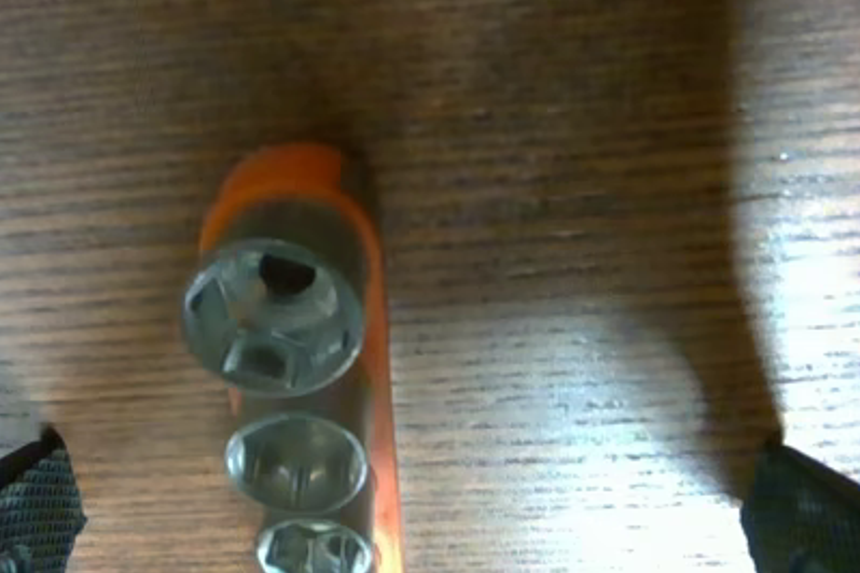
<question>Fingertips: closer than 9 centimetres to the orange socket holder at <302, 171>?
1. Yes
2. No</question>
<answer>1. Yes</answer>
